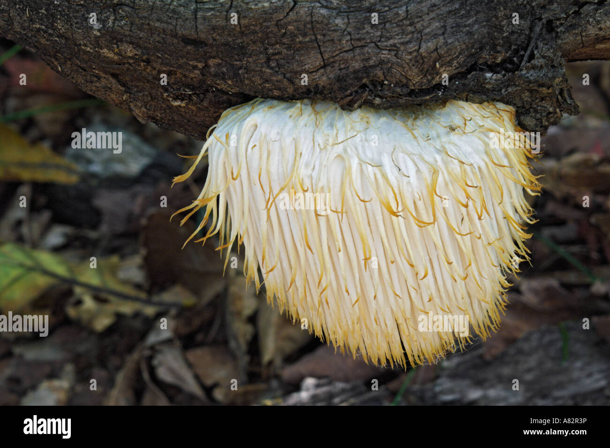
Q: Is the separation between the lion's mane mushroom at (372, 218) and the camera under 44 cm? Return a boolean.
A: true
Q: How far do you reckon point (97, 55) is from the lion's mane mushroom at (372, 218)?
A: approximately 13.4 cm
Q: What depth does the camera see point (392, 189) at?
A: approximately 32.5 cm
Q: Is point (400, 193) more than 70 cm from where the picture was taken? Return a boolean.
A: false
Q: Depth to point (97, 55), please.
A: approximately 33.4 cm
